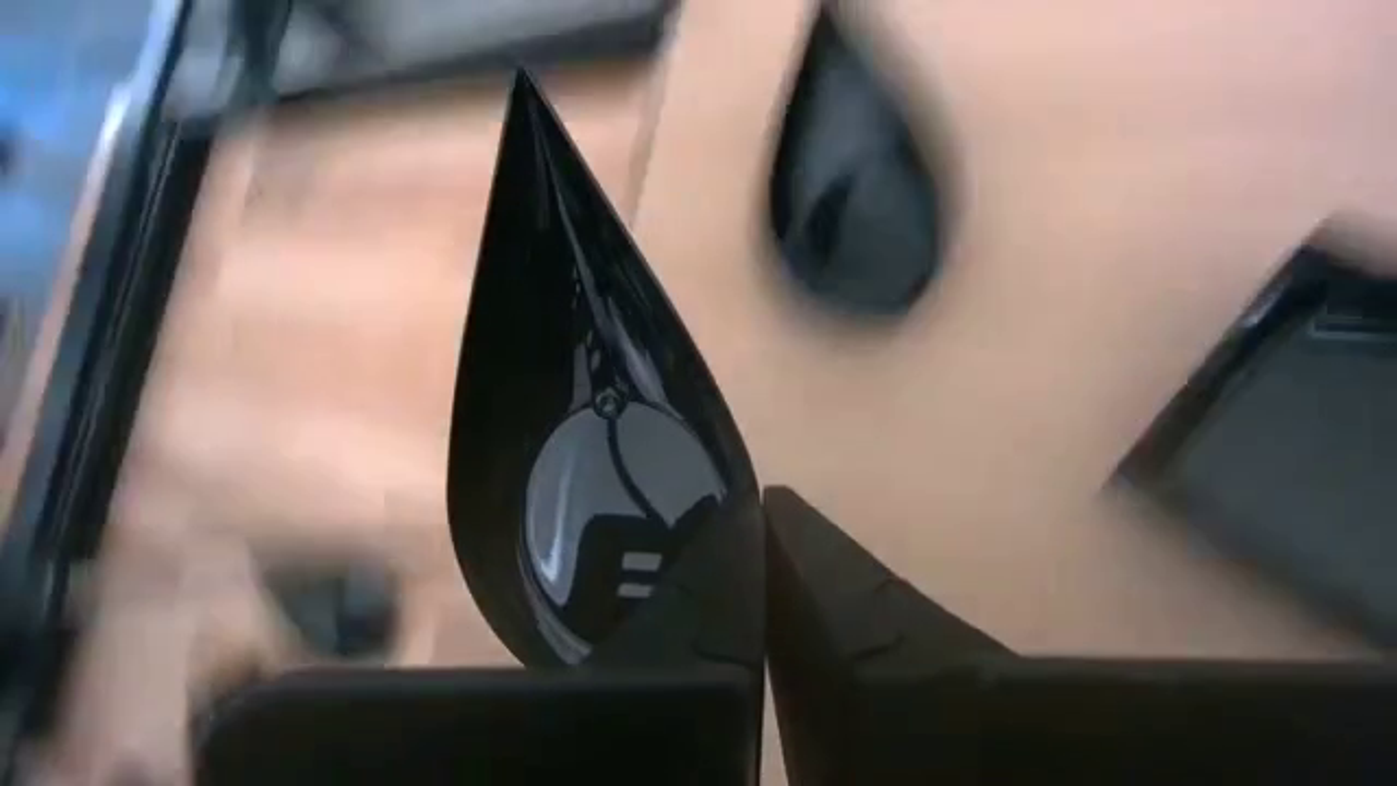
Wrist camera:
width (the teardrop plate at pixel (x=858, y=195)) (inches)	1.5
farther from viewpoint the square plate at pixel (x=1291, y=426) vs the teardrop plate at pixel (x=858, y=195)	teardrop plate
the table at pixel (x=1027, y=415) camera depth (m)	0.170
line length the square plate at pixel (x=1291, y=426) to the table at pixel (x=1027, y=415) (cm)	4.9
